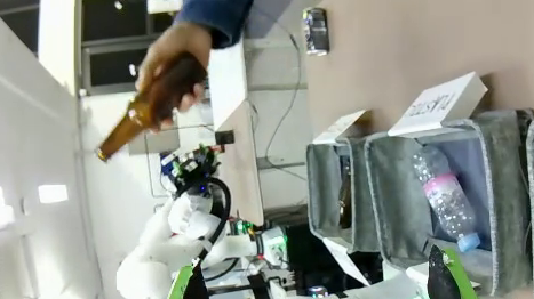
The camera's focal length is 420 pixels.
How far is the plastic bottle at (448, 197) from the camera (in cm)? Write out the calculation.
Physical size: about 5.0 cm
Edge pixels: (431, 206), (462, 190)
Size in pixels = sqrt((462 - 431)^2 + (206 - 190)^2) = 35 px
Depth = focal length * physical size / size in pixels = 420 * 5.0 / 35 = 60.0 cm
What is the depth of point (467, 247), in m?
0.552
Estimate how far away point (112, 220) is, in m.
4.405
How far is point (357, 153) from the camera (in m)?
0.689
